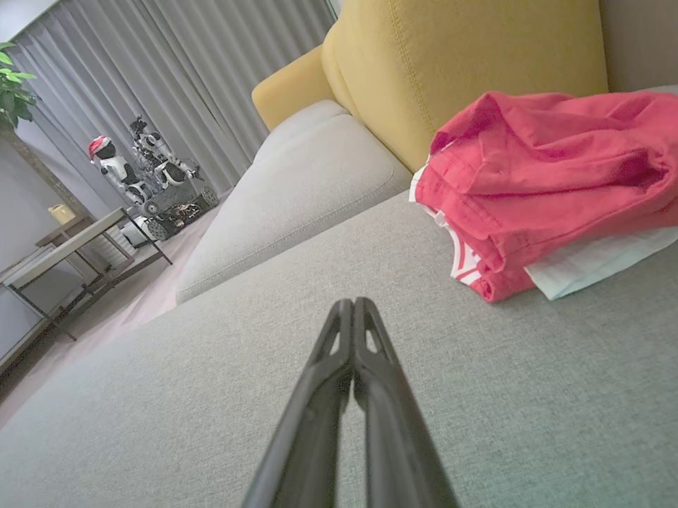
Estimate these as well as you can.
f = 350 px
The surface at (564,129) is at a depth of 0.22 meters.
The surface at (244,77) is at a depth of 3.48 meters.
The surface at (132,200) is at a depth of 3.49 meters.
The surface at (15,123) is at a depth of 2.76 meters.
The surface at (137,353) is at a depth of 0.43 meters.
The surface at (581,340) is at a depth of 0.17 meters.
